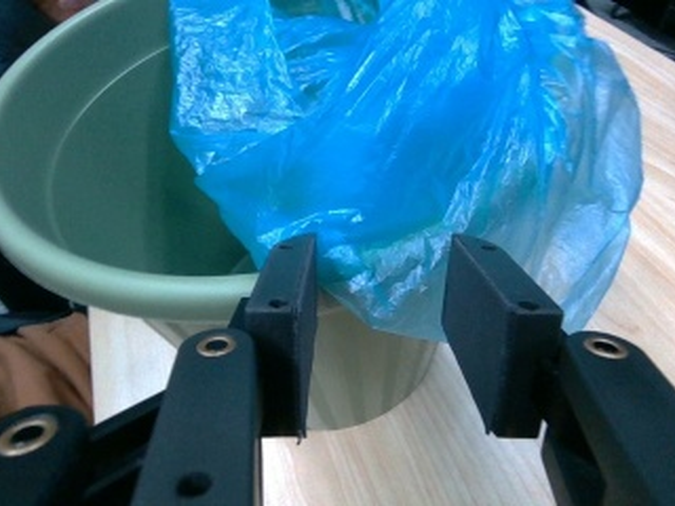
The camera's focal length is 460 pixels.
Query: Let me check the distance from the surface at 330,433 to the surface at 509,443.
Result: I'd say 10.5 cm.
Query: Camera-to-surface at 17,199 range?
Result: It's 15.4 cm away.
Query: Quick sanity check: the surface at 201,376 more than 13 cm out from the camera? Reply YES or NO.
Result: NO
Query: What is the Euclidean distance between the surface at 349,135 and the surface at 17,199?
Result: Roughly 11.4 cm in a straight line.
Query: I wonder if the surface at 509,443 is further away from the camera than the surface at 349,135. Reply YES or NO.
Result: YES
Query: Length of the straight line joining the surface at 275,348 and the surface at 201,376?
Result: I get 1.4 cm.
